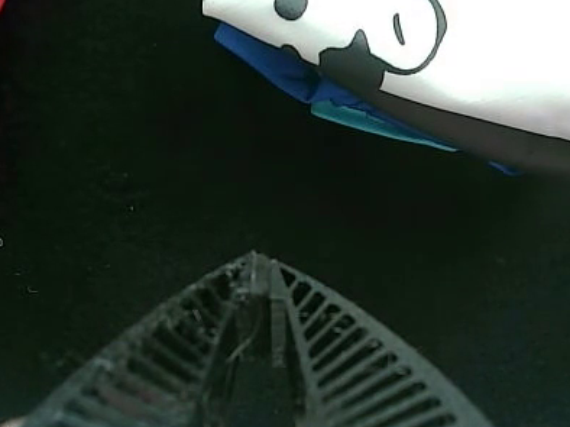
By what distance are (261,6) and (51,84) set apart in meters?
0.104

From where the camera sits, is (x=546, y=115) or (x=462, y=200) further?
(x=462, y=200)

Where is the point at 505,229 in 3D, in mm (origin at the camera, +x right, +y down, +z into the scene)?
(98, 7, 294)

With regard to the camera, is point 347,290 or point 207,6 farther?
point 347,290

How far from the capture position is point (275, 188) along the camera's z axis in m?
0.275

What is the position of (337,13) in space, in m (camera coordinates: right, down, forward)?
(0.016, -0.061, 0.198)

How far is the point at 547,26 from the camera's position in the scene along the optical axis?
0.649 feet

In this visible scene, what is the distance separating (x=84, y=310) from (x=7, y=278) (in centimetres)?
3.3

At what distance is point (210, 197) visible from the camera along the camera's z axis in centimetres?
27.1

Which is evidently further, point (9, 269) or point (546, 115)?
point (9, 269)

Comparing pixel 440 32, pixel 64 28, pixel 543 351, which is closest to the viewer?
pixel 440 32

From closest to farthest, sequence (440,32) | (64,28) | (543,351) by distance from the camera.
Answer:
(440,32) → (64,28) → (543,351)

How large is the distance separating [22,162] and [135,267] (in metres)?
0.061

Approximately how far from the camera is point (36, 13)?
25.2cm

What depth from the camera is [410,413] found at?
0.305 ft

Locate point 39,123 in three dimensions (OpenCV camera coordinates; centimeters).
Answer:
(-9.7, -3.5, 25.9)

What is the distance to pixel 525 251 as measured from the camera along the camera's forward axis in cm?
29.7

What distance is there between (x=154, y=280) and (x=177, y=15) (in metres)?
0.108

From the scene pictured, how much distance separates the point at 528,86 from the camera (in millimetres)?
201

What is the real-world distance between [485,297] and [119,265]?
16.1 cm

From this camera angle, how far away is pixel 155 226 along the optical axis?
0.270 m

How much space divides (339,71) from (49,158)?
0.125 metres

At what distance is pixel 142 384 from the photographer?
97 millimetres
